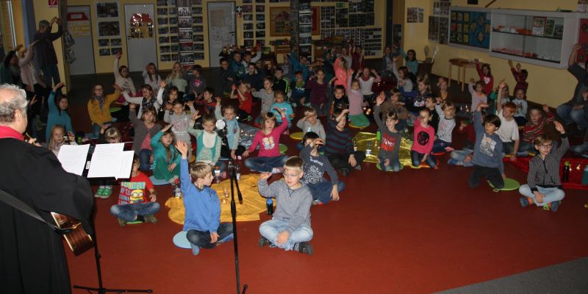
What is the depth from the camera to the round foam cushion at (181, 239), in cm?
616.8
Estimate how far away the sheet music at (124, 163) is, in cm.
497.3
